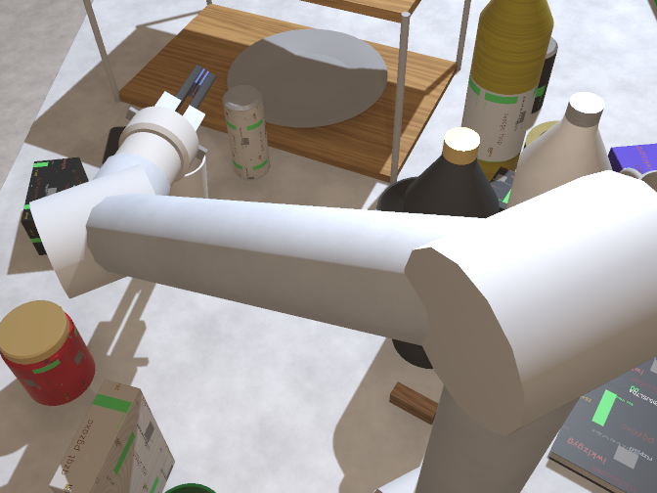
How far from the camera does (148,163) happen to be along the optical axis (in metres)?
0.616

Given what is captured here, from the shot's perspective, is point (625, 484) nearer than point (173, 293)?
Yes

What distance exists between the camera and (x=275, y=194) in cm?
98.1

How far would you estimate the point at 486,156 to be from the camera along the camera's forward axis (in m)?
0.951

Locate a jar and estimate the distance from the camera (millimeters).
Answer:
(45, 352), 701 millimeters

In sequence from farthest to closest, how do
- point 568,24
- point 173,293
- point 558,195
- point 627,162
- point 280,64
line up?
point 568,24 → point 280,64 → point 627,162 → point 173,293 → point 558,195

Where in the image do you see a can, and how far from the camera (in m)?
(246,131), 0.926 m

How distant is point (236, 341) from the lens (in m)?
0.825

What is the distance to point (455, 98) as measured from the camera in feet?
3.638

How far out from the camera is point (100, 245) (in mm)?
529

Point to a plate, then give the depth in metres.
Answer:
(311, 76), 1.126 metres

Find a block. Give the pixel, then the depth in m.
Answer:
[414,403], 0.748 m

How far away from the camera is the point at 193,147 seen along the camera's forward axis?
2.228 ft

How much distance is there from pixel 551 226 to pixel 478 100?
646 mm

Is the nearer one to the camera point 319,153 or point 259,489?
point 259,489

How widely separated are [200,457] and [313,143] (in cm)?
49.4

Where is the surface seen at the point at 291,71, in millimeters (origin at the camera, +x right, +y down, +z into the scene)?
(-61, -288, 1136)

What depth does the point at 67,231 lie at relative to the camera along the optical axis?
0.540m

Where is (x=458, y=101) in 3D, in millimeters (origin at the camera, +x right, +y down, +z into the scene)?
(206, -232, 1104)

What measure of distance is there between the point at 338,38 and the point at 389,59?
0.096 metres

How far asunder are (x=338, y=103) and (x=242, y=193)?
0.734ft
